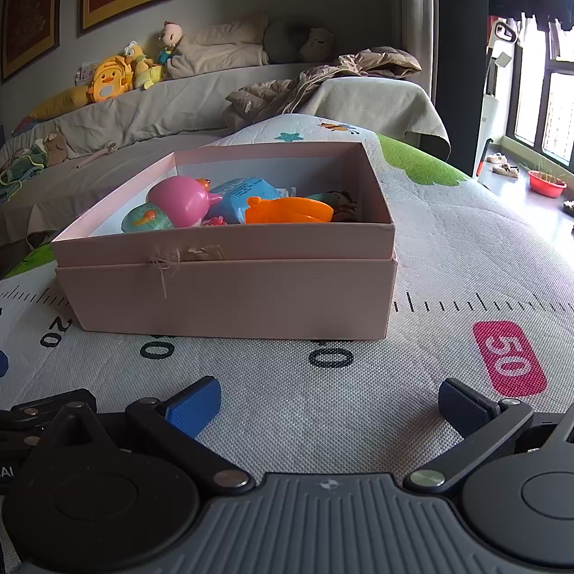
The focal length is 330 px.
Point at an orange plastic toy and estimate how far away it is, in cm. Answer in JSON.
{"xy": [289, 210], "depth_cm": 17.8}
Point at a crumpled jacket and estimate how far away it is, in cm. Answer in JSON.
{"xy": [316, 85], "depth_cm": 70.3}
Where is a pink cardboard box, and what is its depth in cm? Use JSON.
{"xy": [236, 299], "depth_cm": 16.2}
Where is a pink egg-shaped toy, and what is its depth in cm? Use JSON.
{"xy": [182, 199], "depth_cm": 19.6}
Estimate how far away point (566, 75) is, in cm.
186.5
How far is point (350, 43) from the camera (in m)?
1.133
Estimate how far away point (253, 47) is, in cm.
109.9
